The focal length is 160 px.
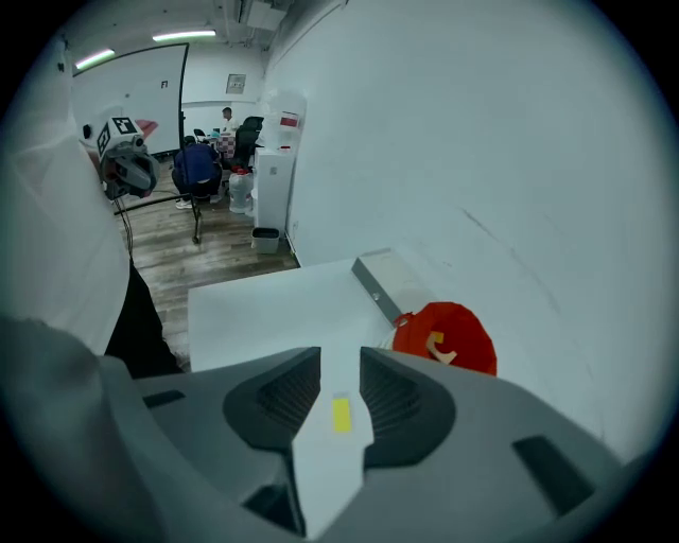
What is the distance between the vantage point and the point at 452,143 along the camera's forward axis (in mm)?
282

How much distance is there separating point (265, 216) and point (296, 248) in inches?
16.07

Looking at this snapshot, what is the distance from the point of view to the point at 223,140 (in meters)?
1.609

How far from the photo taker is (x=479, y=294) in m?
0.303

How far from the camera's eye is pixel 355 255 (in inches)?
26.88

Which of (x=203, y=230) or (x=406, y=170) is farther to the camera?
(x=203, y=230)

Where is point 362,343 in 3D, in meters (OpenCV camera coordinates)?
(0.052, 0.168, 0.347)

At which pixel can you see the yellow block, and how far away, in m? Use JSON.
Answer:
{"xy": [341, 415], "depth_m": 0.228}

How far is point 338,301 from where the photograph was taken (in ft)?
1.339

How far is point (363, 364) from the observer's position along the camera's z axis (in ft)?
0.339

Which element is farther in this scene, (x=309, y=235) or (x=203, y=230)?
(x=203, y=230)

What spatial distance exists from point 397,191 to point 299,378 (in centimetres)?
52.4

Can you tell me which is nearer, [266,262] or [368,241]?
[368,241]

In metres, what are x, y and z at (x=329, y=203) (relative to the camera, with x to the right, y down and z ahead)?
(-0.053, -0.345, 0.789)

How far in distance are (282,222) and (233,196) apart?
744 mm

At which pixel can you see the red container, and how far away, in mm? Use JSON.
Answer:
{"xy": [447, 337], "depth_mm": 286}

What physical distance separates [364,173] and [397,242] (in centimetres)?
29.8

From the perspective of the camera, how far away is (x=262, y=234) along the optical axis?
4.435 ft

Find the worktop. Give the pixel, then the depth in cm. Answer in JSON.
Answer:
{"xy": [265, 309], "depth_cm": 33.7}

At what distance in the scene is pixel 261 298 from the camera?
349 millimetres
